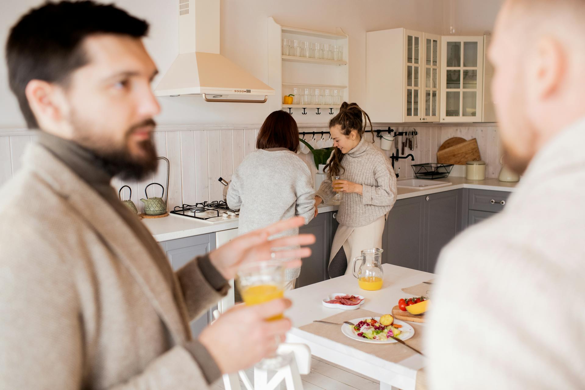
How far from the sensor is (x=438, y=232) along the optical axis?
15.6ft

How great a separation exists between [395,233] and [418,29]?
2.26m

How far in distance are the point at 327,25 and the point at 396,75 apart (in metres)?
0.75

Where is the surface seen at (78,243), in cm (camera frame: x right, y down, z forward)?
(-28, 6, 69)

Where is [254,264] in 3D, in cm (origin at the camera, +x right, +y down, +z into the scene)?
(-6, 12, 89)

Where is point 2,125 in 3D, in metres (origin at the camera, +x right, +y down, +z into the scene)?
(-1.54, -0.37, 2.78)

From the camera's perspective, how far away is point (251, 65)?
3814 millimetres

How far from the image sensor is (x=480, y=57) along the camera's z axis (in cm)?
493

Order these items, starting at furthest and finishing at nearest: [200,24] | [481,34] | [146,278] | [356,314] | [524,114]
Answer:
[481,34] > [200,24] > [356,314] > [146,278] > [524,114]

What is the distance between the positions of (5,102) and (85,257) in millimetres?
2522

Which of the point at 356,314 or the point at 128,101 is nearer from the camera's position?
the point at 128,101

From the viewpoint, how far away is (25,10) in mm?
2779

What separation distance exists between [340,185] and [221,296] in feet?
7.63

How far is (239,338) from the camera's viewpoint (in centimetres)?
76

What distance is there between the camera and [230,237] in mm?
3080

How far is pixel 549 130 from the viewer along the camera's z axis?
594 millimetres

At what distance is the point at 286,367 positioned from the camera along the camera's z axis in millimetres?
1616

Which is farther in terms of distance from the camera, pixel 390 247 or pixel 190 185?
pixel 390 247

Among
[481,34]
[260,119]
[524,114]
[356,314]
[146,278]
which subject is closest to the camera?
[524,114]

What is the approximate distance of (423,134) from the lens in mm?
5430

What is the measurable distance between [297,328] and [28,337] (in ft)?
3.98

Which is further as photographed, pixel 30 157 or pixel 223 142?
pixel 223 142

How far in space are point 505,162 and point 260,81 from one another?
2971 mm
